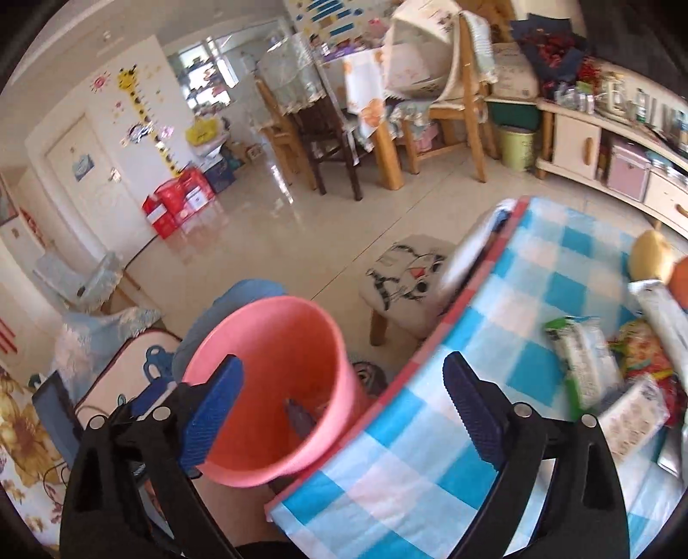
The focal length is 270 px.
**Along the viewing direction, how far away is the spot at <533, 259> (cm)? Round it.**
about 29cm

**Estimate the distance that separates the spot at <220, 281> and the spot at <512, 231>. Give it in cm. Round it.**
about 143cm

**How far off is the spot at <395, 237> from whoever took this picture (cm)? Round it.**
about 112cm

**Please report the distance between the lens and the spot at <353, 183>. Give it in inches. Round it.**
about 53in

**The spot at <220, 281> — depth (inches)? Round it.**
about 55in

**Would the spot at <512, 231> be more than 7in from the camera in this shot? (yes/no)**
yes

